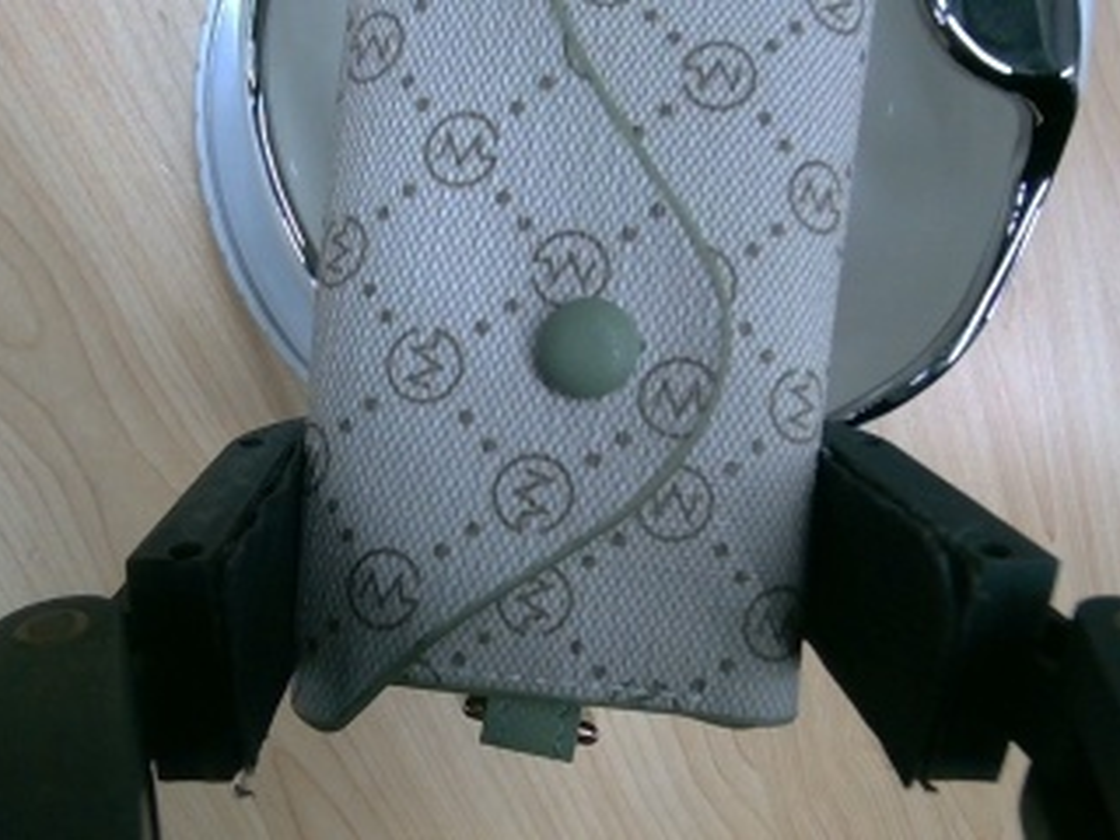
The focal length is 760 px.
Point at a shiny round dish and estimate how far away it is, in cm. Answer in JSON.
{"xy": [971, 225], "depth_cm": 12.3}
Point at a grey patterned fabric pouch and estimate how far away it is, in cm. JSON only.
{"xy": [568, 351], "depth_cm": 7.9}
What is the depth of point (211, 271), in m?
0.181
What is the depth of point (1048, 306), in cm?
27.4
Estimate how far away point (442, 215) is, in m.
0.080
